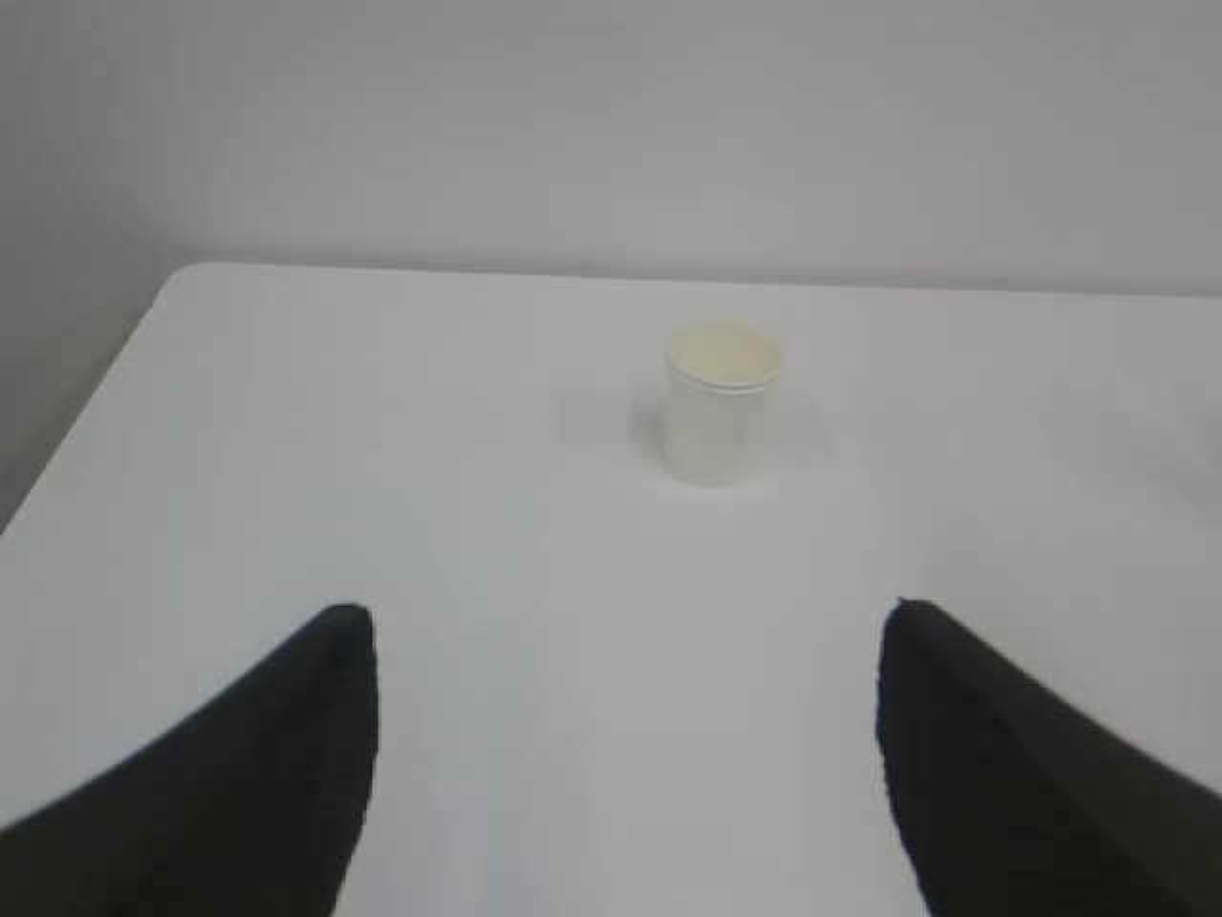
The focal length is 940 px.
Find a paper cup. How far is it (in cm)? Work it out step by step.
Position in the image: (722, 363)
Edges: (699, 485), (731, 323)
Size in the image = sqrt((731 - 699)**2 + (485 - 323)**2) = 165 px
True size ~ 10.3 cm
Depth = focal length * true size / size in the image = 940 * 10.3 / 165 = 58.7 cm
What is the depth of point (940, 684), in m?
0.10
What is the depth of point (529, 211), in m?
0.76
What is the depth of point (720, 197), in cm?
75.9
